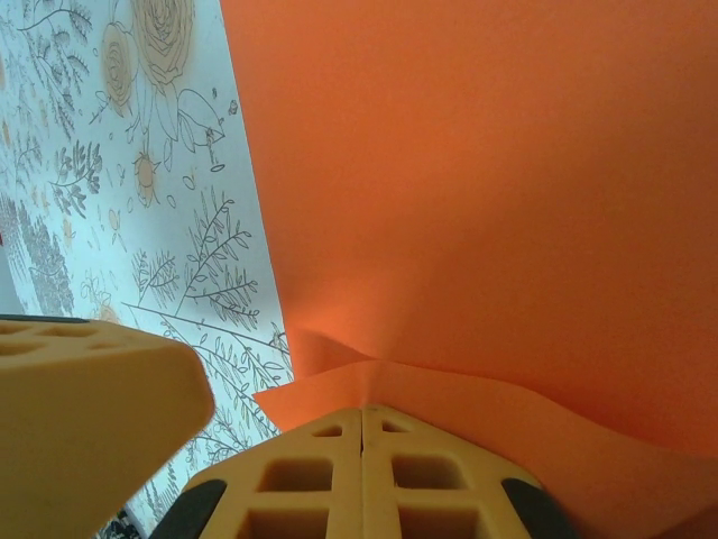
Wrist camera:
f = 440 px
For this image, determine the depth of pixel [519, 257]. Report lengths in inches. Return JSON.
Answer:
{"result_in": 2.5}
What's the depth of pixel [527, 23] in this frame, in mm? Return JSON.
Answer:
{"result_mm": 55}
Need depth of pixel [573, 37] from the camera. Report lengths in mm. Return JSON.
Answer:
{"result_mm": 52}
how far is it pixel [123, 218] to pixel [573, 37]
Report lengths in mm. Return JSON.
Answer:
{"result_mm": 176}
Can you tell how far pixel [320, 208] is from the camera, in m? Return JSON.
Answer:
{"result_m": 0.091}
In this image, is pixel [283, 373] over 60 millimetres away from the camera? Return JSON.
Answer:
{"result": true}
